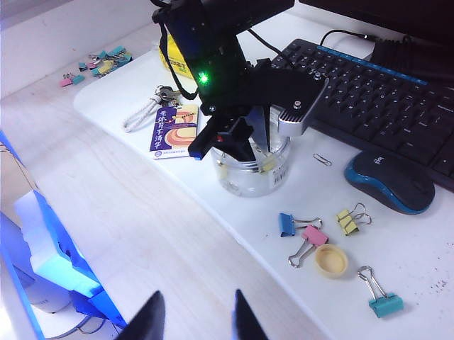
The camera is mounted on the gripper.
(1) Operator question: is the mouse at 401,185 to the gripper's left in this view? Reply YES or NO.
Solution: NO
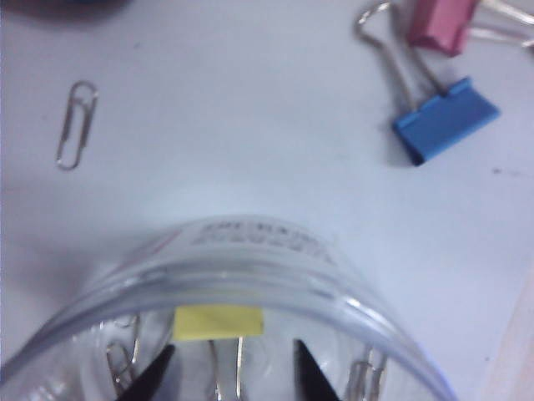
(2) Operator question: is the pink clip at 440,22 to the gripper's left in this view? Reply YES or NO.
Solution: NO
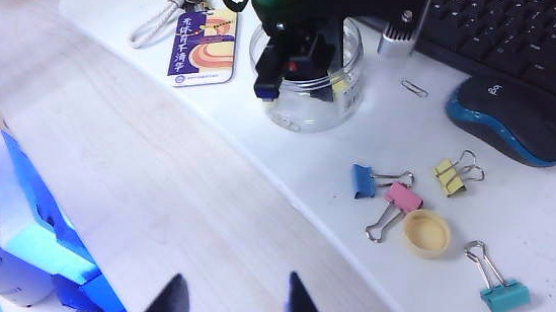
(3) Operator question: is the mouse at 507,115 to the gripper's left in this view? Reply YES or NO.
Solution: NO
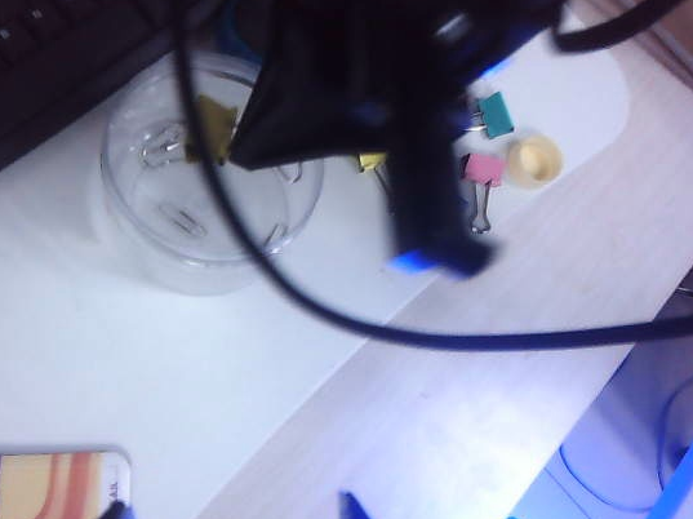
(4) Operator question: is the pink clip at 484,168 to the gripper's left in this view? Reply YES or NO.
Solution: NO
